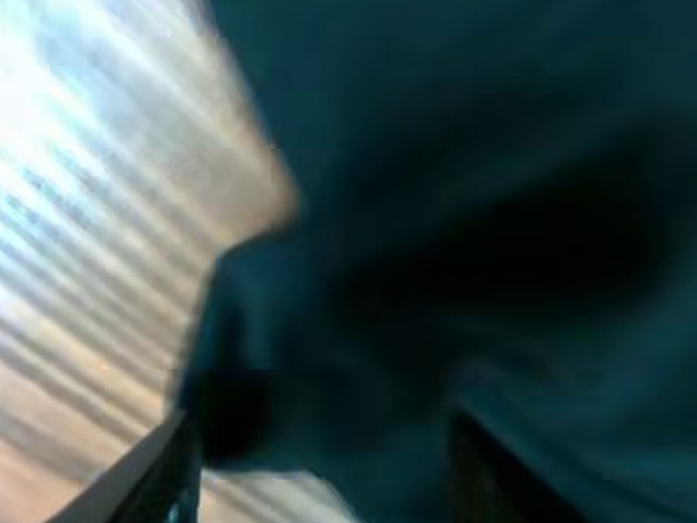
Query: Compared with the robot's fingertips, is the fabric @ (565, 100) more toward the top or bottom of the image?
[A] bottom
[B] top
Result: [B]
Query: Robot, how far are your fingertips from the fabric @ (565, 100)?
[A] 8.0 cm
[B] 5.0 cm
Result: [A]
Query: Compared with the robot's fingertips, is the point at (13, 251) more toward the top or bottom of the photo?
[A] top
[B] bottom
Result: [A]
